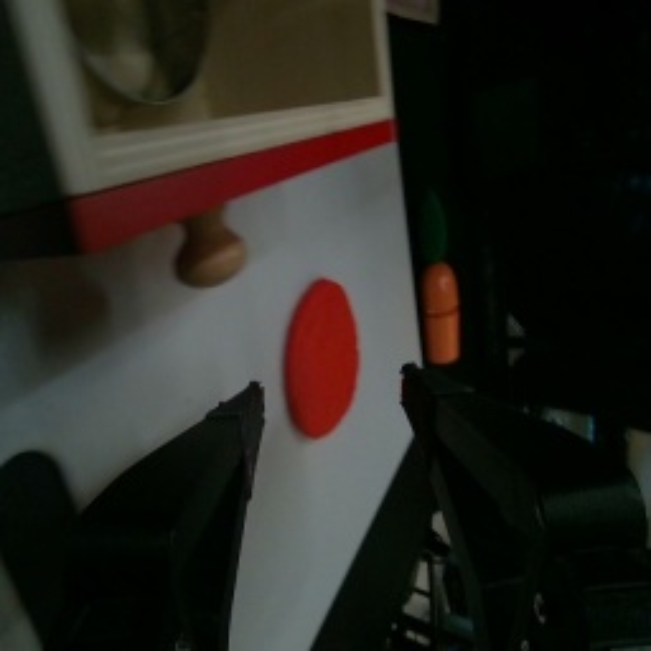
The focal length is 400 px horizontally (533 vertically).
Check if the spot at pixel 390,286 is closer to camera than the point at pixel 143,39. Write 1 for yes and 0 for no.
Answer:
0
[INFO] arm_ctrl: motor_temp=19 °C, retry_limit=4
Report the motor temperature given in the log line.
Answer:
19 °C
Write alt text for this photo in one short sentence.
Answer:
A black two-jawed gripper reaches toward a flat red oval on a white surface, beside a wooden box.
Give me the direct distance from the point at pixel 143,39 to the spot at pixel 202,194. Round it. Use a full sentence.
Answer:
Measured in 3D, the distance from the point at pixel 143,39 to the spot at pixel 202,194 is 13 centimetres.
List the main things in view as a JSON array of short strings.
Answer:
["black gripper jaws", "flat red oval object", "white surface", "wooden box with a red edge", "round wooden knob", "orange carrot-shaped object with a green top"]
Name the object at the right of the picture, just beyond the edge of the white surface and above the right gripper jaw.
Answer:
It is an orange carrot-shaped object with a green top.
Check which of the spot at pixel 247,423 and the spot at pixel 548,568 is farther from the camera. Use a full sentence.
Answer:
For the spot at pixel 247,423 versus the spot at pixel 548,568, the deeper object is the spot at pixel 247,423.
